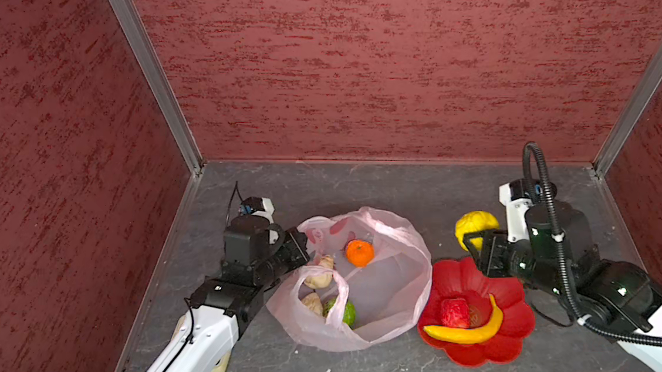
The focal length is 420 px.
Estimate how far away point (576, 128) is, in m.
1.18
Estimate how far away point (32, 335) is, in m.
0.69
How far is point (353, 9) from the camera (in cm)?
90.9
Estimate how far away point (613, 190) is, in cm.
124.5
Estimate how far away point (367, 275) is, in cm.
101.4
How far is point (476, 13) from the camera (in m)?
0.92
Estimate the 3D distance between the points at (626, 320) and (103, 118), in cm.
96.8
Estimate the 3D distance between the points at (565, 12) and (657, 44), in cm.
25.0
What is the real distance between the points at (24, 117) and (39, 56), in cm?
10.9
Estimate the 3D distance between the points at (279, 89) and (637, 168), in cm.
95.5
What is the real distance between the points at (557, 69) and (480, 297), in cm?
58.2
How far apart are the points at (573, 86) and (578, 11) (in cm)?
20.3
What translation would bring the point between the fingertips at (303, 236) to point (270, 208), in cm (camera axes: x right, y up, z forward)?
-4.6, 5.6, -7.3
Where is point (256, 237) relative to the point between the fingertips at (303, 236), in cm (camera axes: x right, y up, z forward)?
-3.1, 1.5, -21.5
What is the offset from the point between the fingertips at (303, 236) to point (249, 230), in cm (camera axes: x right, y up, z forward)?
-3.9, 2.5, -22.3
